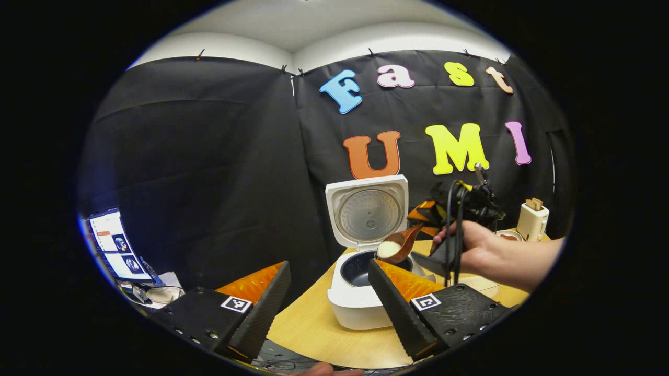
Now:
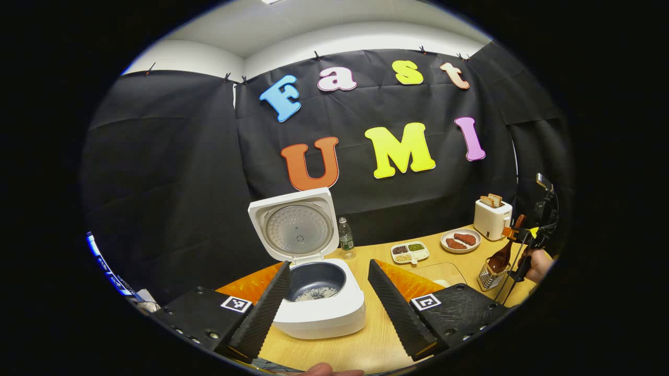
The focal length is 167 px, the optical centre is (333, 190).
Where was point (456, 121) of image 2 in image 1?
[506, 124]
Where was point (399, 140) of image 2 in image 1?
[457, 139]
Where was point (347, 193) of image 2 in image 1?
hidden
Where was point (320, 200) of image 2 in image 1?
[396, 186]
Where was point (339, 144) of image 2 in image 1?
[401, 139]
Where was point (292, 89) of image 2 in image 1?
[353, 83]
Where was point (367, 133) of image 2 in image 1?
[427, 130]
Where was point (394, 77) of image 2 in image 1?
[448, 78]
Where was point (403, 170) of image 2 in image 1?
[460, 168]
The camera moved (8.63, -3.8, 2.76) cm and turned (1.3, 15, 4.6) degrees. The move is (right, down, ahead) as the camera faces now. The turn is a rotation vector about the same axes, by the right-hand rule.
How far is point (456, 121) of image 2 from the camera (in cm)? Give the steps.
Match in image 1: (506, 124)
Lens distortion: too large to triangulate
Depth ≈ 65.0 cm
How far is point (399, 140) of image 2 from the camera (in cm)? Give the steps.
Match in image 1: (457, 139)
Lens distortion: too large to triangulate
Depth ≈ 74.8 cm
